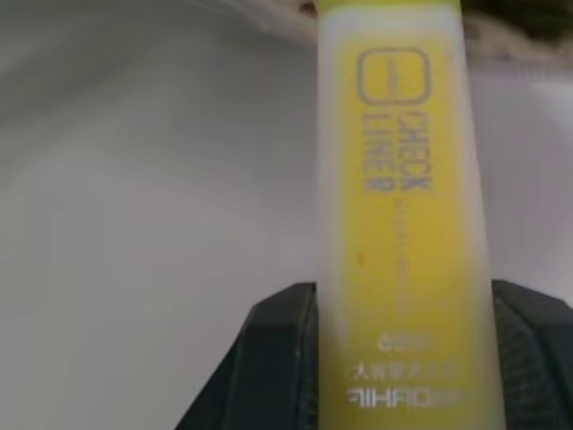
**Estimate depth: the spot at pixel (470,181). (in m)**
0.096 m

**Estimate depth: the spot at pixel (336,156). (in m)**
0.098 m

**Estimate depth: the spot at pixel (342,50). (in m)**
0.106 m

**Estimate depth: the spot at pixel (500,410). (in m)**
0.080 m

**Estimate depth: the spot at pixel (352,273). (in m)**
0.090 m

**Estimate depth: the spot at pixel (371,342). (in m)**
0.085 m

